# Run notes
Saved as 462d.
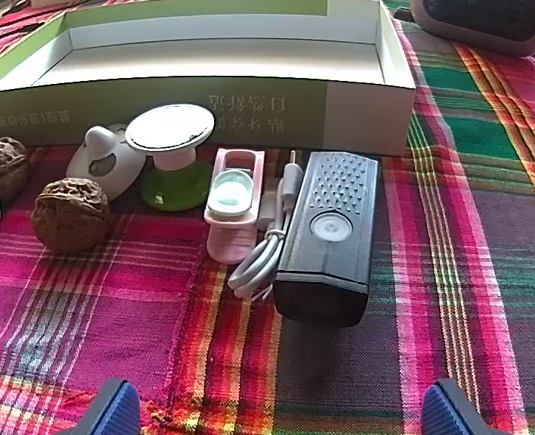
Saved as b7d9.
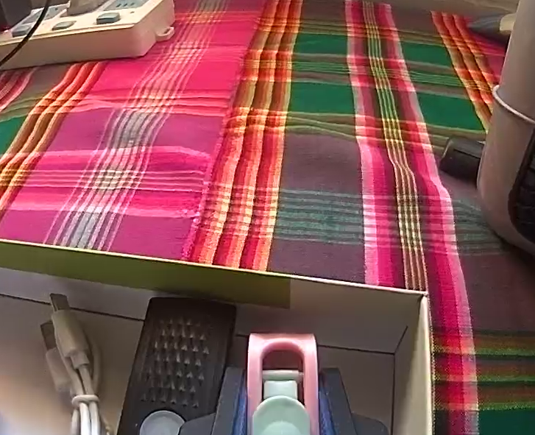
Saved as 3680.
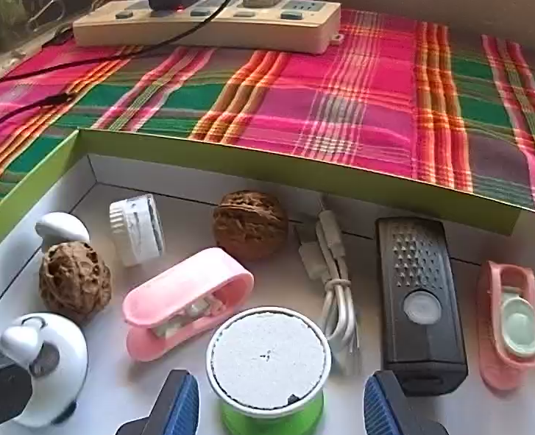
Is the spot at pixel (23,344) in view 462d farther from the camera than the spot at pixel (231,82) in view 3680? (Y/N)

N.

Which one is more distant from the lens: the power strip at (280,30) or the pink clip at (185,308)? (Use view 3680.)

power strip

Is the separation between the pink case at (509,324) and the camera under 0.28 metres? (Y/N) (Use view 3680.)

Y.

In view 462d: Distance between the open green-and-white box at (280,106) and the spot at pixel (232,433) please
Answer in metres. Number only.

0.132

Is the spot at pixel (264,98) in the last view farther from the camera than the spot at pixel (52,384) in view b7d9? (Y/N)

Y.

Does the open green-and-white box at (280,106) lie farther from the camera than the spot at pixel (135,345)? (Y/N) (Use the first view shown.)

Y.

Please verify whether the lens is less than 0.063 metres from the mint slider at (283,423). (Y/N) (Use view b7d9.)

N.

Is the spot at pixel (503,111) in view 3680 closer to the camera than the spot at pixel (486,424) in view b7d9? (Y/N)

N.

